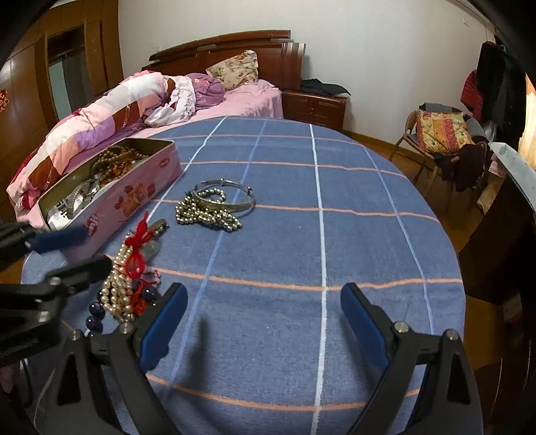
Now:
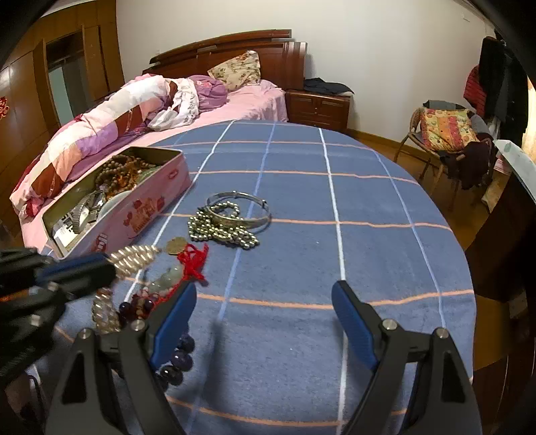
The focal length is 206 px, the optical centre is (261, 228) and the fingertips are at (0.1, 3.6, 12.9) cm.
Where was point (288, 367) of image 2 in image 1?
[264, 346]
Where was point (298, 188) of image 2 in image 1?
[284, 177]
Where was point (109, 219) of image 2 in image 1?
[101, 201]
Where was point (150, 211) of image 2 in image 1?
[141, 197]
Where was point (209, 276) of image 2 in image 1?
[192, 256]
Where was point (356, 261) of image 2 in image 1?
[338, 245]
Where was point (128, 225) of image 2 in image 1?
[119, 208]
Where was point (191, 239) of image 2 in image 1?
[177, 222]
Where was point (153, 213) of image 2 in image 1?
[144, 199]
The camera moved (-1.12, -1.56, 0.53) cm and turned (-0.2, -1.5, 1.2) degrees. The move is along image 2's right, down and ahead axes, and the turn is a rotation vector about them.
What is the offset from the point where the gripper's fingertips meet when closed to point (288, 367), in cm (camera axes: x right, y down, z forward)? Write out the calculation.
Match in image 1: (264, 346)
Lens distortion: too large to triangulate
Estimated depth ≈ 11.2 cm
Right of the camera ≈ 1.8 cm
Down from the camera ≈ 9.1 cm
From the fingertips = (right, down, depth) - fingertips = (1.8, 9.1, 11.2) - (0.1, 3.6, 12.9) = (1.7, 5.5, -1.7) cm
Between the fingers? no
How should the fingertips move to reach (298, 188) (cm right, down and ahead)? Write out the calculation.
Match in image 1: (284, 177)
Lens distortion: small
Without the rotation = (284, 177) rotated by (0.2, 1.5, -1.2) degrees = (288, 176)
Parallax in y = 176 - 188 = -12 px
Pixels from centre = 176 - 228 = -52 px
Depth = (focal length · move down - pixels from centre · move ahead) / parallax = (206 · (-1.56) - (-52) · 0.53) / (-12) = (-321.36 - (-27.56)) / (-12) = -293.8 / (-12) = 24.5 cm
Right of the camera ≈ 4.5 cm
Down from the camera ≈ -5.0 cm
From the fingertips = (right, down, depth) - fingertips = (4.5, -5.0, 24.5) - (0.1, 3.6, 12.9) = (4.4, -8.6, 11.6) cm
Between the fingers? no
